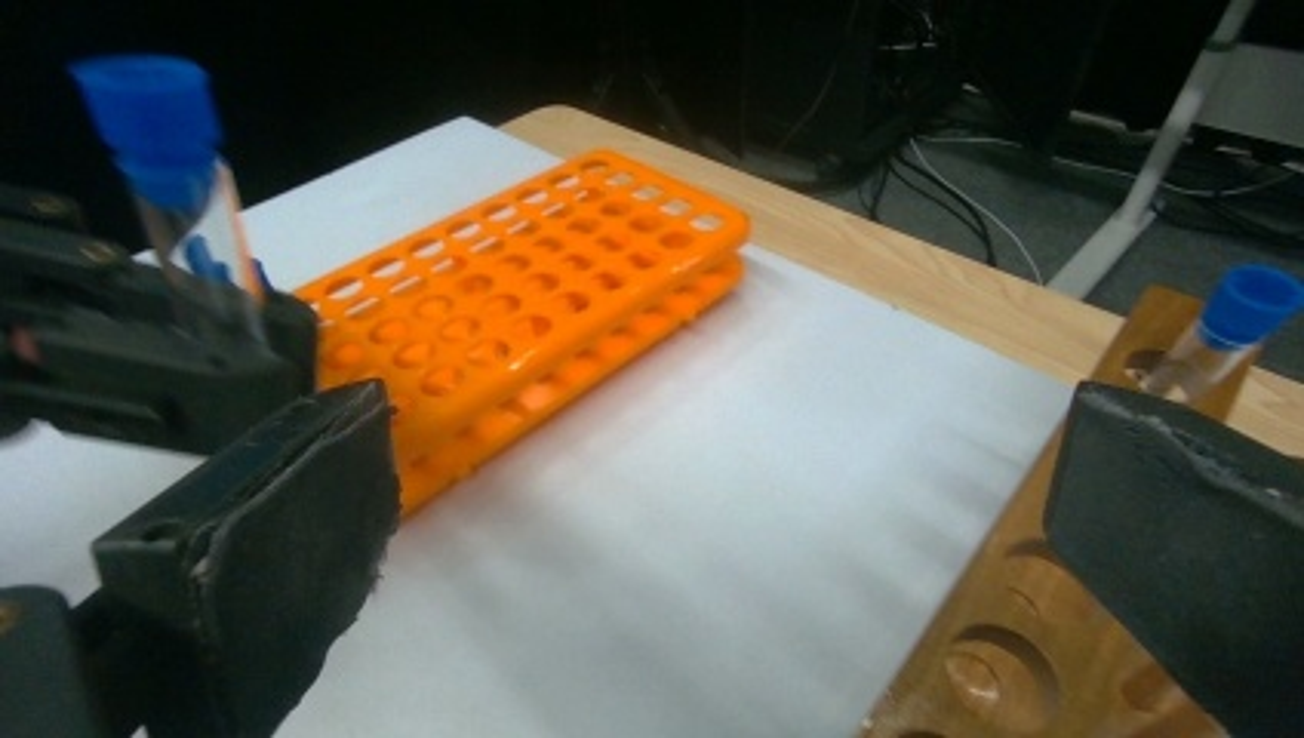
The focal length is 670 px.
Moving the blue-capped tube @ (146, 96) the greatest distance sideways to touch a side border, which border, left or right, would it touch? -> Right.
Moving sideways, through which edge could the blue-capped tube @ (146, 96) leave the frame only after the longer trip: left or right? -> Right.
